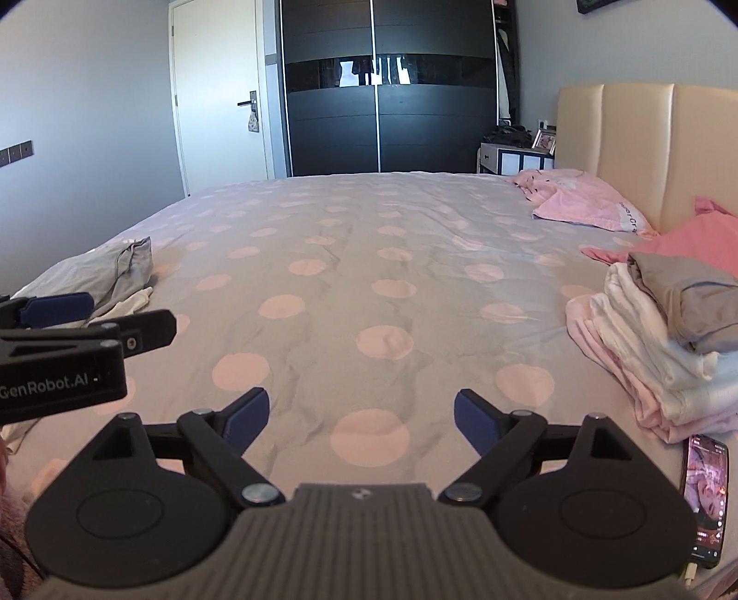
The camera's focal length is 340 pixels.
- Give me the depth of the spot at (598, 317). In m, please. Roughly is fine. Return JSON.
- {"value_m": 0.4}
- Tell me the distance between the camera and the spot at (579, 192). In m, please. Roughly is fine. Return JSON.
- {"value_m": 1.0}
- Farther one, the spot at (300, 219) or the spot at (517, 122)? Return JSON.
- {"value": "spot at (517, 122)"}
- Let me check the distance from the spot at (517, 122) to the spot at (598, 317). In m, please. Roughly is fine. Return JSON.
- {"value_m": 2.4}
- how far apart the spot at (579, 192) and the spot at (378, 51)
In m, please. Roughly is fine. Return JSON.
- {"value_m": 1.8}
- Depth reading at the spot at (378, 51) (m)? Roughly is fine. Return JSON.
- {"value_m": 2.0}
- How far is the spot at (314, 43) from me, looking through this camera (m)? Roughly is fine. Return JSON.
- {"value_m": 1.9}
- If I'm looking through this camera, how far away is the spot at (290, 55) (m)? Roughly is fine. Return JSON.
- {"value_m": 2.0}
